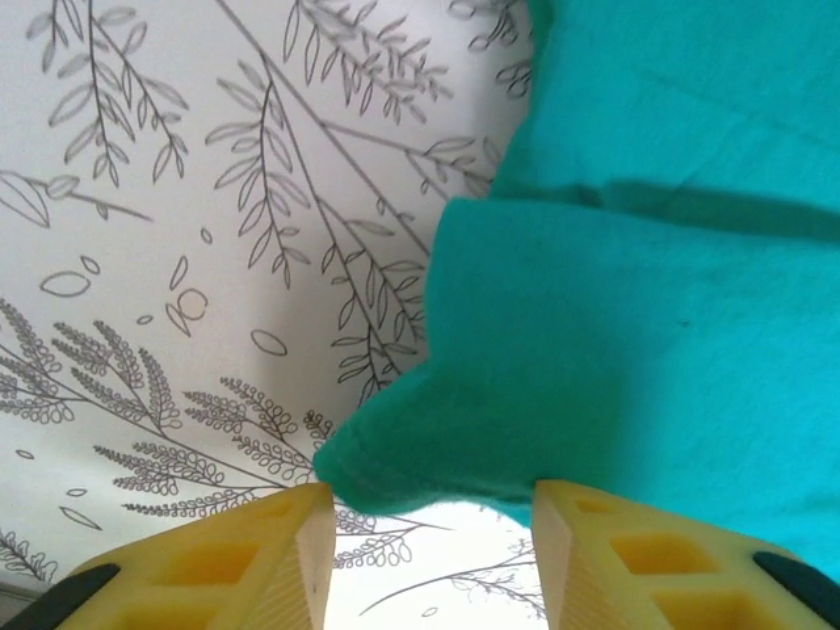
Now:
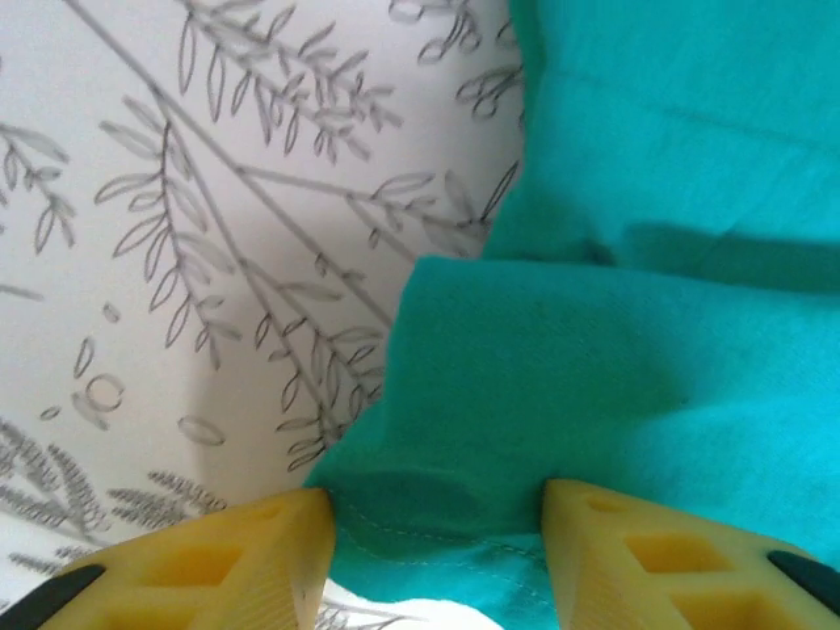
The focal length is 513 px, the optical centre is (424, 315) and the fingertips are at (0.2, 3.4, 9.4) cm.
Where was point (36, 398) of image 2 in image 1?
[135, 305]
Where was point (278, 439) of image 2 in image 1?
[333, 353]
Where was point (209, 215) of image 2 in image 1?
[295, 159]
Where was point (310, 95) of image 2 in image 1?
[383, 69]
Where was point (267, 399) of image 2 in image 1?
[326, 318]
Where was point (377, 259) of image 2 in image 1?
[426, 204]
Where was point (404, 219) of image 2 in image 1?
[449, 173]
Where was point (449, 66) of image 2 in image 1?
[492, 54]
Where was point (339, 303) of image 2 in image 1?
[392, 239]
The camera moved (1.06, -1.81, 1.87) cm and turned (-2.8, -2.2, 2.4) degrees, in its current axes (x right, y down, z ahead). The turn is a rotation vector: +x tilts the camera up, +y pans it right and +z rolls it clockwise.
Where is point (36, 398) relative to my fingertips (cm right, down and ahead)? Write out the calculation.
In image 1: (135, 305)
Lens distortion: small
Corrected for the turn = (135, 305) rotated by (2.8, 2.2, -2.4) degrees = (159, 292)
Shift in x = 159 − 36 = 123 px
Pixels from centre = 159 − 424 = -265 px
Depth = (focal length × move right − pixels from centre × move ahead) ÷ shift = (513 × 1.06 − (-265) × 1.87) ÷ 123 = (543.78 − (-495.55)) ÷ 123 = 1039.33 ÷ 123 = 8.4 cm
Right of the camera = (x − centre x) × depth ÷ focal length = (36 − 424) × 8.4 ÷ 513 = -6.4 cm
Down from the camera = (y − centre y) × depth ÷ focal length = (398 − 315) × 8.4 ÷ 513 = 1.4 cm
From the fingertips = (right, down, depth) − fingertips = (-6.4, 1.4, 8.4) − (0.2, 3.4, 9.4) = (-6.6, -2.0, -1.0) cm
Would closing now pinch that exact spot? no
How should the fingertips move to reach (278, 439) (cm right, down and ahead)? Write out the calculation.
In image 1: (333, 353)
Lens distortion: small
Corrected for the turn = (333, 353) rotated by (2.8, 2.2, -2.4) degrees = (355, 331)
Shift in y = 331 − 439 = -108 px
Pixels from centre = 331 − 315 = 16 px
Depth = (focal length × move down − pixels from centre × move ahead) ÷ shift = (513 × (-1.81) − 16 × 1.87) ÷ (-108) = (-928.53 − 29.92) ÷ (-108) = -958.45 ÷ (-108) = 8.9 cm
Right of the camera = (x − centre x) × depth ÷ focal length = (278 − 424) × 8.9 ÷ 513 = -2.5 cm
Down from the camera = (y − centre y) × depth ÷ focal length = (439 − 315) × 8.9 ÷ 513 = 2.2 cm
From the fingertips = (right, down, depth) − fingertips = (-2.5, 2.2, 8.9) − (0.2, 3.4, 9.4) = (-2.7, -1.2, -0.5) cm
Would closing now pinch that exact spot? maybe
